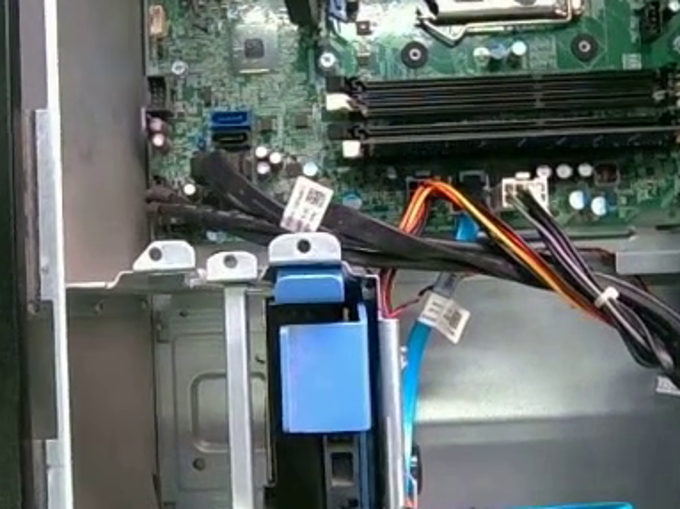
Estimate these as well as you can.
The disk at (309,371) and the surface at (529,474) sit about 7.5 in from each other.
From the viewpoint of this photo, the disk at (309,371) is 6.6 in away.
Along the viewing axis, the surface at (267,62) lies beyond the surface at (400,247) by 2.7 in.
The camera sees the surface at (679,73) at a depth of 11.7 in.
